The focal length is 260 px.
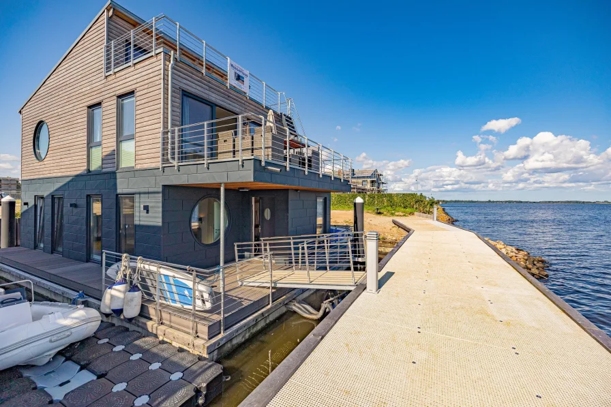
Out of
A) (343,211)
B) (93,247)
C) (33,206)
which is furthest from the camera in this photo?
(343,211)

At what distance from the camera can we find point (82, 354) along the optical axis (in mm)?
4266

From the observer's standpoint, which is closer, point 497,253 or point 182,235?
point 182,235

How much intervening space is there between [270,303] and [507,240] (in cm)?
2586

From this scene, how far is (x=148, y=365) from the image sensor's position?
13.2ft

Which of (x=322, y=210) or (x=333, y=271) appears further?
(x=322, y=210)

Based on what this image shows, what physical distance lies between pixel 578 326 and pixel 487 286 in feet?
6.27

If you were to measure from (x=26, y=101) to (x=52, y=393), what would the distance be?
13329mm

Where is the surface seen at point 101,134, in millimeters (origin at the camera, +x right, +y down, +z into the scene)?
(-6624, -2234, 8414)

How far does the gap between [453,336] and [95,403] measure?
4.80 meters

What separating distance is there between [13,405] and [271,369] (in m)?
3.31

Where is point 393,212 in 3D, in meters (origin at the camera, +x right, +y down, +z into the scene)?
(10.24, 1.04, 30.33)

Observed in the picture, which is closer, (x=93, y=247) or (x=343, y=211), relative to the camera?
(x=93, y=247)

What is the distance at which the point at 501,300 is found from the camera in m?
5.06

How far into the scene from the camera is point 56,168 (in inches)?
388

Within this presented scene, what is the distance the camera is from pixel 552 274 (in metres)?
13.0

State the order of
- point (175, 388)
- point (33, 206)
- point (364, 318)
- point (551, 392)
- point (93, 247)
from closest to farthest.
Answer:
point (551, 392)
point (175, 388)
point (364, 318)
point (93, 247)
point (33, 206)

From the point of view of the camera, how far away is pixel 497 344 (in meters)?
3.47

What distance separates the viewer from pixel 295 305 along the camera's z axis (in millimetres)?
6520

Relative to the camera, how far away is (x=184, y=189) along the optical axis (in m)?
7.21

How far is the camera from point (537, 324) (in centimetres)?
405

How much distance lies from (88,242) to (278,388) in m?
9.05

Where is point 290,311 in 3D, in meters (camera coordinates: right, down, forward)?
(-0.37, 2.74, 6.56)
